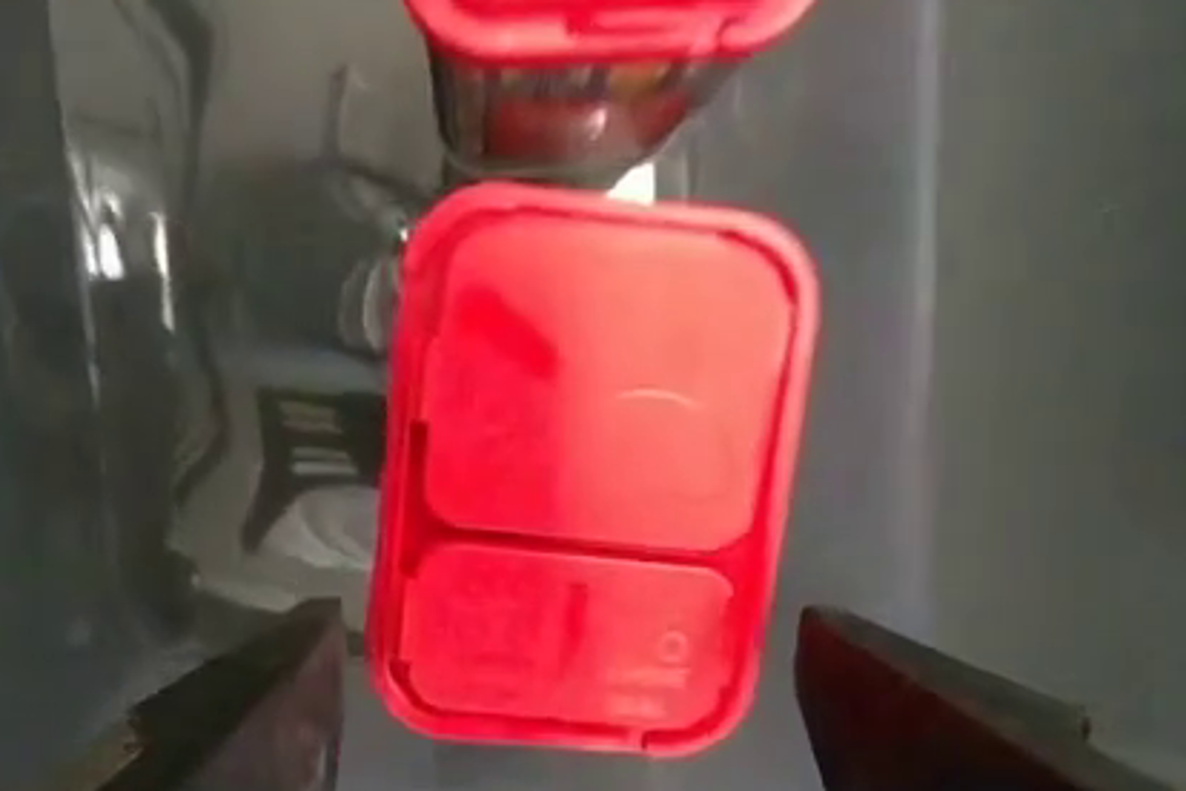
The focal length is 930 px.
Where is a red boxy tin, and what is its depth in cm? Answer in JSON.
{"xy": [608, 319], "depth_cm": 10.4}
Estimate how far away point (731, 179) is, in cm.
19.1
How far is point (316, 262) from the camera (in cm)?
19.1
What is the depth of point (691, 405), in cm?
10.6
